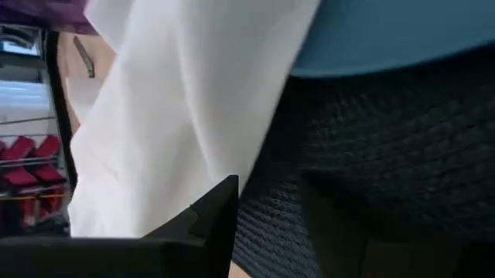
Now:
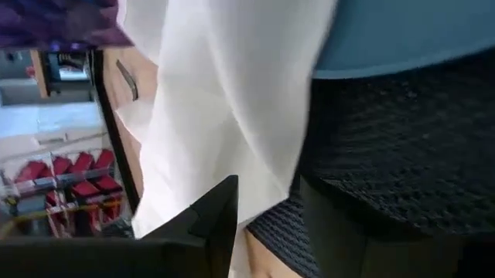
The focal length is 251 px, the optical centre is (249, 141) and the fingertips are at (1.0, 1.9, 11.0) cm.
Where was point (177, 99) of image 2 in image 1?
[136, 89]
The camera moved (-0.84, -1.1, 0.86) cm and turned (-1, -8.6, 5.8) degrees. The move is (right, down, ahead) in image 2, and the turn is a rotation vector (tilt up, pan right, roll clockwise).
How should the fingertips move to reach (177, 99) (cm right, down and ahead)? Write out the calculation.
In image 1: (136, 89)
Lens distortion: small
With the camera's turn undone = (136, 89) rotated by (1, 8.6, -5.8) degrees = (174, 97)
Disparity in x = 174 - 177 = -3 px, too small to triangulate
Depth ≈ 16.5 cm
Right of the camera = (x - centre x) · depth / focal length = (177 - 249) · 16.5 / 251 = -4.7 cm
Down from the camera = (y - centre y) · depth / focal length = (99 - 141) · 16.5 / 251 = -2.8 cm
From the fingertips = (right, down, depth) - fingertips = (-4.7, -2.8, 16.5) - (1.0, 1.9, 11.0) = (-5.7, -4.7, 5.5) cm
Is that point where the fingertips would close? no
